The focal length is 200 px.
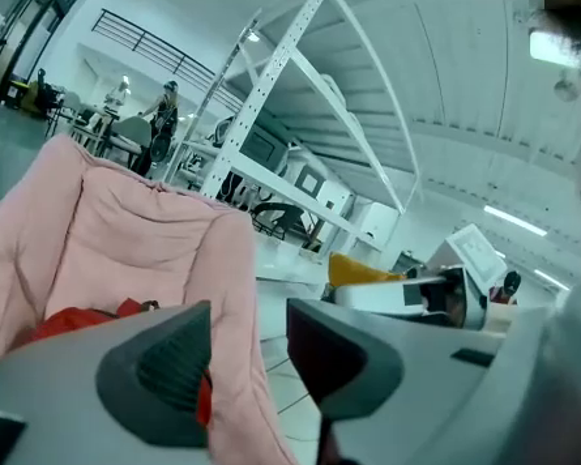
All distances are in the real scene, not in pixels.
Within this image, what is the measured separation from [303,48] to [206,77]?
4.85 m

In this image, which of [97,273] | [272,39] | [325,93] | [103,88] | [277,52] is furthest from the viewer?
[103,88]

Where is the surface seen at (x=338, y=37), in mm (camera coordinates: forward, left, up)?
(688, -288, 914)

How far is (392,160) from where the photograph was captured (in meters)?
1.77

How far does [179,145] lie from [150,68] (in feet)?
15.96

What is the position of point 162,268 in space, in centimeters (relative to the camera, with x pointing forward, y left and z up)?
(44.2, 32.4, -10.4)

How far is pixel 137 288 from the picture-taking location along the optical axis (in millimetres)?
389

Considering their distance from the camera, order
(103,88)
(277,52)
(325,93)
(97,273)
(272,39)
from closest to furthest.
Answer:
(97,273) → (277,52) → (325,93) → (272,39) → (103,88)

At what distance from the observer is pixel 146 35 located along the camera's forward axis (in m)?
2.44

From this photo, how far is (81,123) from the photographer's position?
1.37 metres

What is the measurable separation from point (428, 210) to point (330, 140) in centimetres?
434.0

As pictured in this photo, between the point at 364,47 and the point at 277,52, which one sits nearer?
the point at 277,52

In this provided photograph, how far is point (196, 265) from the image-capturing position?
495 millimetres

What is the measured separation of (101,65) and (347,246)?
6.28 metres

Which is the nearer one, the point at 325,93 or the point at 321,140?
the point at 325,93

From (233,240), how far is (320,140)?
3.132 feet

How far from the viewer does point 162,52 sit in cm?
291.0

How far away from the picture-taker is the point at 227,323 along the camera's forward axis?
43.3 centimetres

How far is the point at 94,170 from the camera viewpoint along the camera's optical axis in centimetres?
30.9

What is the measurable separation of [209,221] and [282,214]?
1.32m

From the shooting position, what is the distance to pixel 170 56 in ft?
10.09

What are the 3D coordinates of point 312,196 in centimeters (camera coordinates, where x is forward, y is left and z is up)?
(113.7, -13.1, 20.5)
